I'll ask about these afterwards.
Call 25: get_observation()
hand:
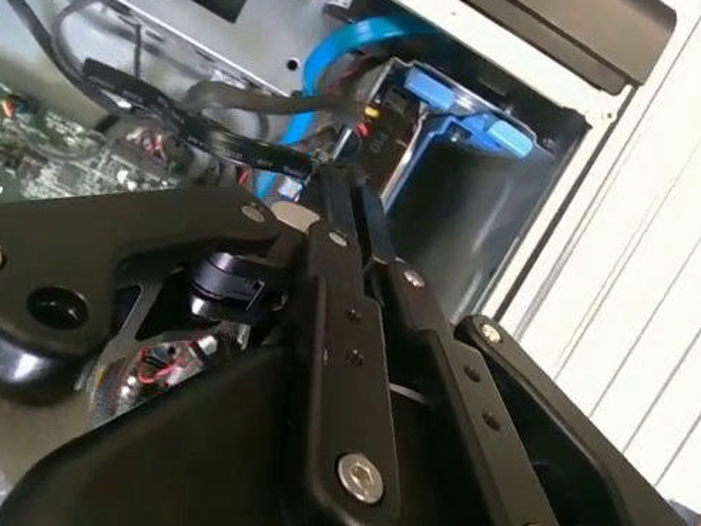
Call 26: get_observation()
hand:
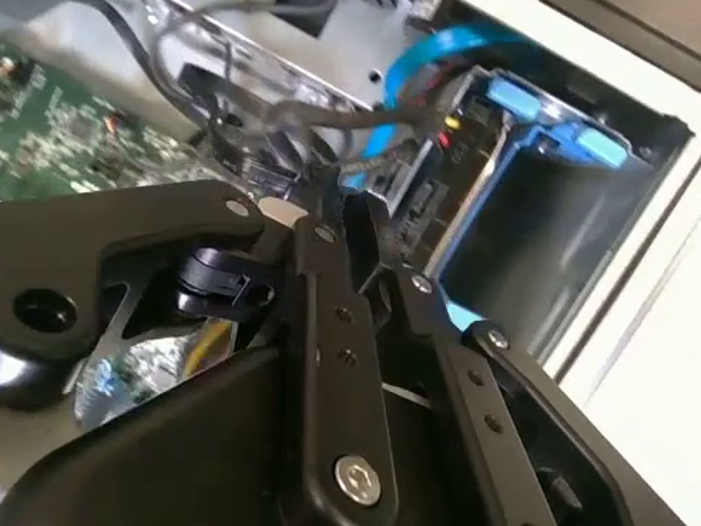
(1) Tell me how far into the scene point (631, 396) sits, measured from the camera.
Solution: About 36.6 centimeters
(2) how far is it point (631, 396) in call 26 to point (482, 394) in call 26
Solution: About 31.8 centimeters
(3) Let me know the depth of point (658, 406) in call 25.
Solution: About 40.9 centimeters
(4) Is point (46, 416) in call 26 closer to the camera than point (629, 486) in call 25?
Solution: Yes
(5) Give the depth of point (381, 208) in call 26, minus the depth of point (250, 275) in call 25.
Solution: 4.1 centimeters
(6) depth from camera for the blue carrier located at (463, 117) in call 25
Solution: About 21.6 centimeters
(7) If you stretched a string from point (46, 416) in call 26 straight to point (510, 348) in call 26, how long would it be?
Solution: About 8.7 centimeters
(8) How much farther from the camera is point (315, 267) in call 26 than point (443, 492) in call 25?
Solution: 2.9 centimeters
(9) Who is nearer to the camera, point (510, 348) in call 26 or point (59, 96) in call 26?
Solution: Point (510, 348) in call 26
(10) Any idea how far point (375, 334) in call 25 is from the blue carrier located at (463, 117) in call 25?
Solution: About 14.3 centimeters
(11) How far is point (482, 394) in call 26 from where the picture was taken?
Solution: About 9.4 centimeters
